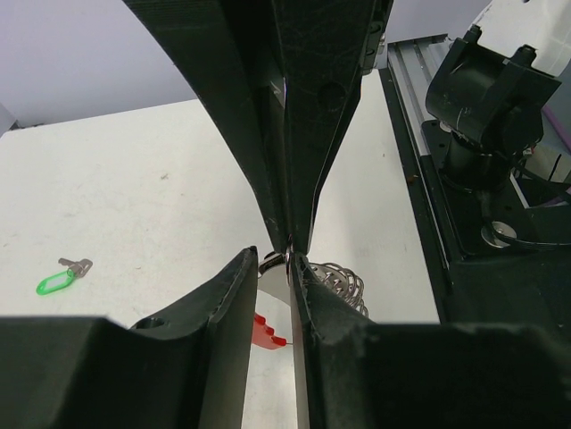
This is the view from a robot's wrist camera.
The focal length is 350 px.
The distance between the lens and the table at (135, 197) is 19 in.
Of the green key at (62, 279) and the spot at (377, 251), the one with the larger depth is the green key at (62, 279).
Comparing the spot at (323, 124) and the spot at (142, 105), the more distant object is the spot at (142, 105).
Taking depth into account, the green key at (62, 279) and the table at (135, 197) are 5 in apart.
